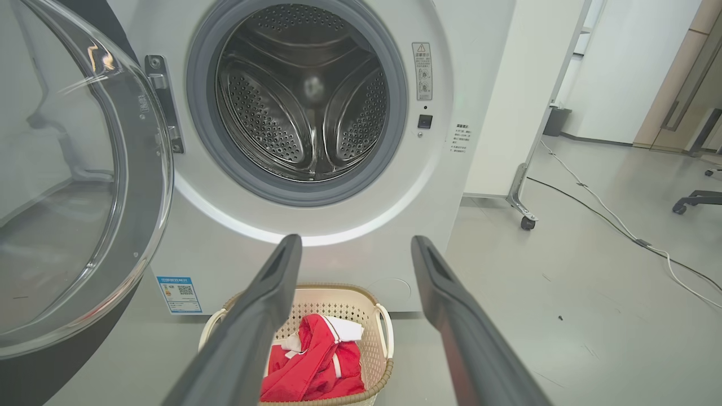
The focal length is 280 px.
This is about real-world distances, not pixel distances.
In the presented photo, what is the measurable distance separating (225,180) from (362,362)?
42.5 cm

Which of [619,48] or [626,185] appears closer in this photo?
[626,185]

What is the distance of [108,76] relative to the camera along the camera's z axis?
27.8 cm

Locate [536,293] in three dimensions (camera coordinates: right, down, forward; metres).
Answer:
(0.532, 0.237, 0.831)

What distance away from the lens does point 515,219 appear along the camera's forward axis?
122.7 centimetres

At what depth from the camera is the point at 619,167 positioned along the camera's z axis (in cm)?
214.9

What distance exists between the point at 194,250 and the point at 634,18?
387.5 cm

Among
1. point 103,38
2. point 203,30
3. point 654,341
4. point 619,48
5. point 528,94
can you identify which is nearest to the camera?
point 103,38

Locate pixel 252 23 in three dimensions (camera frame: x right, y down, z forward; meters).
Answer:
(-0.177, -0.312, 0.438)

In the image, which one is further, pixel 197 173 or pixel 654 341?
pixel 654 341

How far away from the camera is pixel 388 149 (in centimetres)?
47.4

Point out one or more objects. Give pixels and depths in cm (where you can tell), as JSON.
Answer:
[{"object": "white washing machine", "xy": [451, 186], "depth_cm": 50.5}, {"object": "red clothes", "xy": [321, 366], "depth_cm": 46.7}, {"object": "steel drum", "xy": [304, 95], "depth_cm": 50.3}, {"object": "cream basket", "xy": [384, 332]}]

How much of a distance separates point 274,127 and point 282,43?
0.466 feet

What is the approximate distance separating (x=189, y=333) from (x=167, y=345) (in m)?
0.044

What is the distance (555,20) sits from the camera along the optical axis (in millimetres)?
899

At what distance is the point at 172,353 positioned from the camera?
21.37 inches

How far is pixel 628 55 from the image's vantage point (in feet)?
8.254

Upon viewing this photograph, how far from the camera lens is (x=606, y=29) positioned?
242.4 cm
